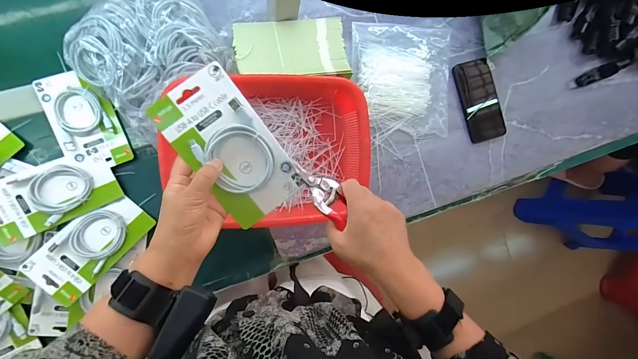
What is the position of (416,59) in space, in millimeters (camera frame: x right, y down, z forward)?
(198, -243, 606)

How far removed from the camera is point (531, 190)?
146.9 cm

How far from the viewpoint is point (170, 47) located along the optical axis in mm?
484

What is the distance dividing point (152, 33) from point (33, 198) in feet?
1.073

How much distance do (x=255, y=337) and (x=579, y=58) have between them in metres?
0.886

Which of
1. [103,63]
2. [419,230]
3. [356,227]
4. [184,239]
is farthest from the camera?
[419,230]

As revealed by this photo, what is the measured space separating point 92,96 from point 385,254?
1.822 ft

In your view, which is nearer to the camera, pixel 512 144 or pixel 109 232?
pixel 109 232

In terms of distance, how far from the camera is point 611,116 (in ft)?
2.318

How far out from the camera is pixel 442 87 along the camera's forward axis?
619mm

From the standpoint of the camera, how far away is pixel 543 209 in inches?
58.05

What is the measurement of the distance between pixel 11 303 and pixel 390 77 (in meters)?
0.773

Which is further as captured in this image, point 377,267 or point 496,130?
point 496,130

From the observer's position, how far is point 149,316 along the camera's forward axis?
28.8 cm

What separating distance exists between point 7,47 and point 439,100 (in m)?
1.097

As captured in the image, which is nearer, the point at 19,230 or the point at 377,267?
the point at 377,267

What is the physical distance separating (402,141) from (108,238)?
0.573 metres

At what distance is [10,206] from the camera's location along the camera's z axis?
476mm

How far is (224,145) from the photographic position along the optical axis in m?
0.356

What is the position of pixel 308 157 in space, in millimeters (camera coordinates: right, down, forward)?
(-19, -42, 565)

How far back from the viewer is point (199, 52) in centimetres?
46.8

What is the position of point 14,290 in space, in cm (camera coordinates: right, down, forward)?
(-50.6, 18.4, 49.6)

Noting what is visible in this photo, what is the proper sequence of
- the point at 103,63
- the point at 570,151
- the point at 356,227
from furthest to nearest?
the point at 570,151 → the point at 103,63 → the point at 356,227
